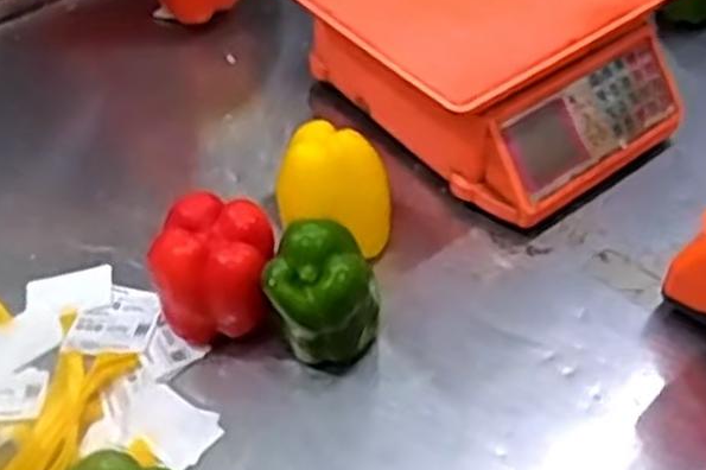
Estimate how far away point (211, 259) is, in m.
0.594
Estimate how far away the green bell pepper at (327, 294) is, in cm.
61.7
